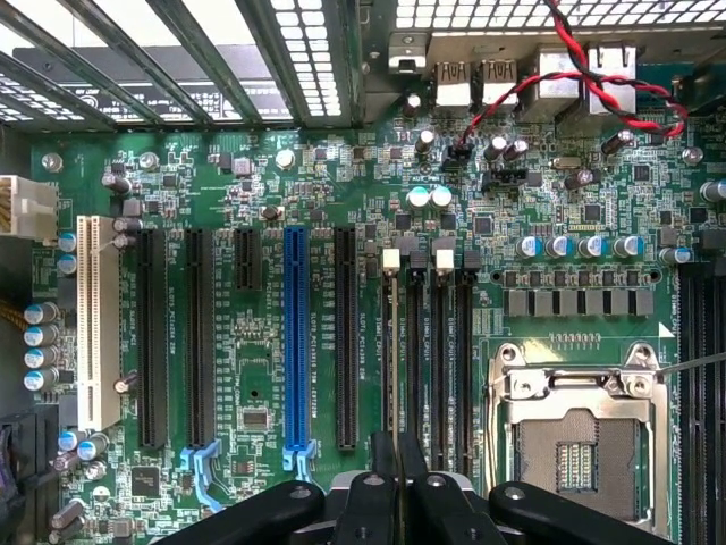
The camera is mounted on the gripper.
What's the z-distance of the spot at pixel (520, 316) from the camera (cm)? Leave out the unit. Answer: 18.8
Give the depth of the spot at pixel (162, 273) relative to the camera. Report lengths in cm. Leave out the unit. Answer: 18.8
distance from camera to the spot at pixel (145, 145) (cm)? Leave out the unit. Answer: 19.0
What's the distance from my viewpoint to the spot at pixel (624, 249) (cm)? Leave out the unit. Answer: 18.0
